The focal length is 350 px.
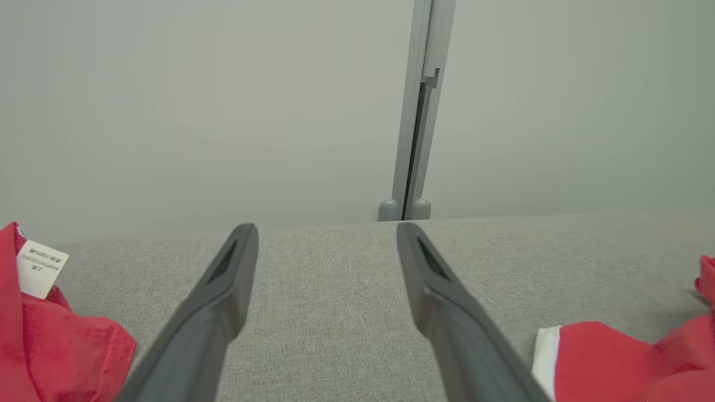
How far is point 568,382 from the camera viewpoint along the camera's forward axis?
0.199 metres

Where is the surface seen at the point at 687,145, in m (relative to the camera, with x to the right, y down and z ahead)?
(0.773, -0.130, 0.832)

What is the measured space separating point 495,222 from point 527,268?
0.123m

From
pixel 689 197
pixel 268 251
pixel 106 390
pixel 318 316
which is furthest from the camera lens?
pixel 689 197

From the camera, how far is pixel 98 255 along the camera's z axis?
0.337 meters

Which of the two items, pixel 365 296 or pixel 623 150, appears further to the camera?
pixel 623 150

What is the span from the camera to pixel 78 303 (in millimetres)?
266

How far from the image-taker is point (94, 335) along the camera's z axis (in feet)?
0.660

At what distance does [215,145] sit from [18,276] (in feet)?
1.582

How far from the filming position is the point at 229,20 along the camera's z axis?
558 millimetres

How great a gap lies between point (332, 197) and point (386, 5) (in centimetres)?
36.9

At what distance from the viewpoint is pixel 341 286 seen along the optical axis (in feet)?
0.977

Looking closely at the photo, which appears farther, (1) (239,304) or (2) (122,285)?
(2) (122,285)

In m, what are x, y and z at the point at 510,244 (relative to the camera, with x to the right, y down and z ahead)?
(0.165, 0.047, 0.384)

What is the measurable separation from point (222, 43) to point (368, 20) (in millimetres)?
251

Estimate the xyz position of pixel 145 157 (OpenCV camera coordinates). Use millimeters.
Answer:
(-395, -83, 628)

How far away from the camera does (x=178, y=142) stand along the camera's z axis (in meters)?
0.628

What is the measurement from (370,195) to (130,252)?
49.2 centimetres

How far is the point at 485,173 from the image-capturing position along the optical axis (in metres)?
0.777

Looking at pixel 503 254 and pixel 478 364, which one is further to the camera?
pixel 503 254

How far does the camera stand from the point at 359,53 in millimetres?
620

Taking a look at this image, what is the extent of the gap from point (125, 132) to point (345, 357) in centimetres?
59.8

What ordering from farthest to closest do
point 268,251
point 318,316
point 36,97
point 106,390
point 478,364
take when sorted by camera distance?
1. point 36,97
2. point 268,251
3. point 318,316
4. point 106,390
5. point 478,364
